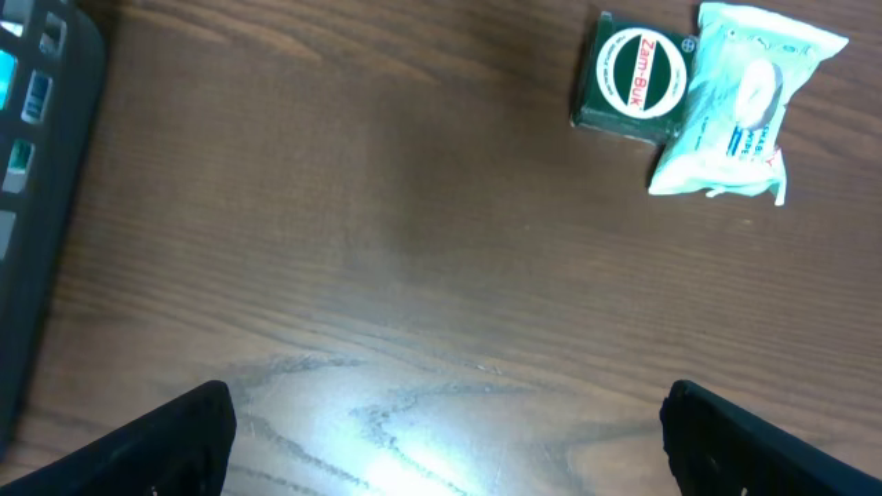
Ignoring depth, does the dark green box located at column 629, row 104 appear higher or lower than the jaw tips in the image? higher
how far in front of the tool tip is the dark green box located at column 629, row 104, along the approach 20.6 cm
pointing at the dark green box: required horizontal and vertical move right by 11.0 cm and up by 3.3 cm
